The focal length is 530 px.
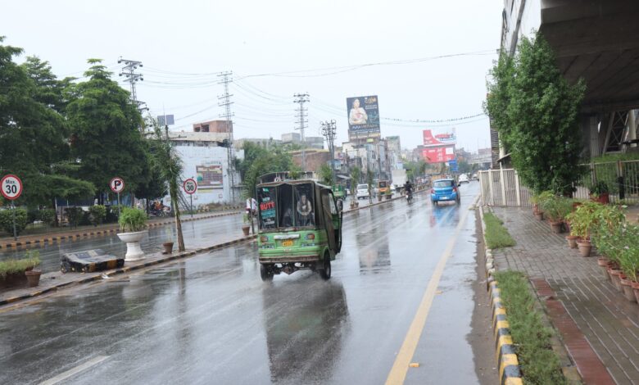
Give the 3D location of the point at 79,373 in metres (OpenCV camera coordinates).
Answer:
(-2.73, 2.06, 6.00)

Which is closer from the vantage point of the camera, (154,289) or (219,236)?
(154,289)

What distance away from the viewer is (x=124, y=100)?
44.6m

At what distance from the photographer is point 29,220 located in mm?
36406

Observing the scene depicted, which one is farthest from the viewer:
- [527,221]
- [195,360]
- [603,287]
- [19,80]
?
[19,80]

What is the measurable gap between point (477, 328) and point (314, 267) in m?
4.70

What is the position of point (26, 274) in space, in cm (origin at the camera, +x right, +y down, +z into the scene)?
(-702, 197, 1262)

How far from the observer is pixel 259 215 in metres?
11.6

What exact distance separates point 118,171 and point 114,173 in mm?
342

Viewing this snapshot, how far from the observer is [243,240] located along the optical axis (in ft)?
72.2

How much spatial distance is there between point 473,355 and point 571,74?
19907mm

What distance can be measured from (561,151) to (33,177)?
100ft

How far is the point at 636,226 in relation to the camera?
779 centimetres

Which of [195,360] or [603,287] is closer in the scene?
[195,360]

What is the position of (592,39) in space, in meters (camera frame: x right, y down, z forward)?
(8.56, -4.79, 16.52)

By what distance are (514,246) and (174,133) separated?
72.8 meters

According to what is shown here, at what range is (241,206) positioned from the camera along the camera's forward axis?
2709 inches

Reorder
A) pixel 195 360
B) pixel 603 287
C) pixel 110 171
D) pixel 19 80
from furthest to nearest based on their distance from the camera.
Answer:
1. pixel 110 171
2. pixel 19 80
3. pixel 603 287
4. pixel 195 360

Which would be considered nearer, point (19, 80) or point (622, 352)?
point (622, 352)

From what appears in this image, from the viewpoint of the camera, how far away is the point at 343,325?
7387 mm

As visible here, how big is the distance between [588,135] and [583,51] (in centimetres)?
2059

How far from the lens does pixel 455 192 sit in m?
37.6

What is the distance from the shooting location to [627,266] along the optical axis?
655cm
